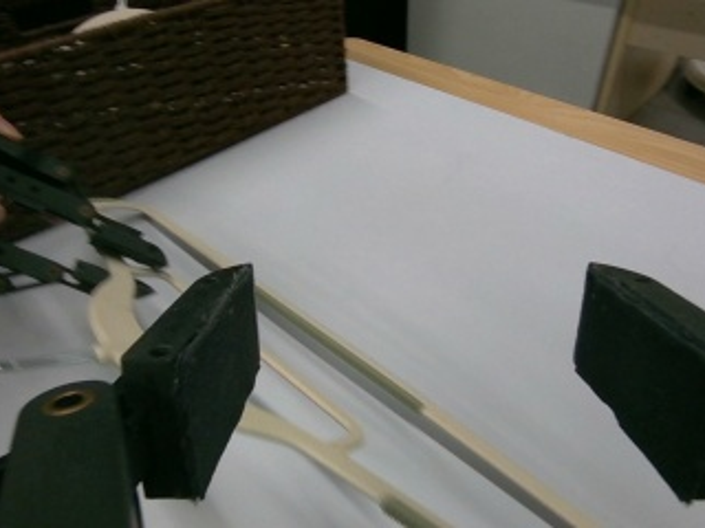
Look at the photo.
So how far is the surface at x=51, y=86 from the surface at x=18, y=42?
28.2 cm
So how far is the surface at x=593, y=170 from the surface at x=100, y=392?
39.6 cm
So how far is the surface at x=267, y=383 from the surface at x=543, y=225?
21.7 cm
